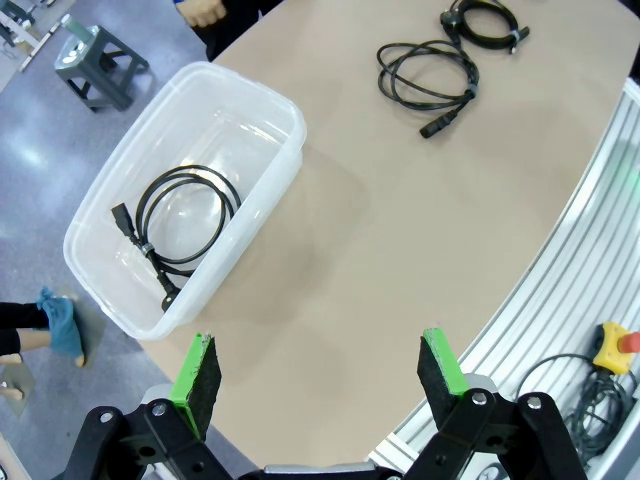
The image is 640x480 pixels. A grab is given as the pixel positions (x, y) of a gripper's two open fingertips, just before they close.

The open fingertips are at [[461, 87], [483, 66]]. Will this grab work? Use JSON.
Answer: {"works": false, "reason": "slips"}

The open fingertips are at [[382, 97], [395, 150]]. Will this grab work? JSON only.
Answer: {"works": false, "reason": "misses"}

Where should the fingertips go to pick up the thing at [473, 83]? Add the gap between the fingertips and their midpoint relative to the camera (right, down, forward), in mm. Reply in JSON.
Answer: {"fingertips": [[457, 89], [480, 97]], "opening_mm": 37, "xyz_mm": [230, -234, 486]}

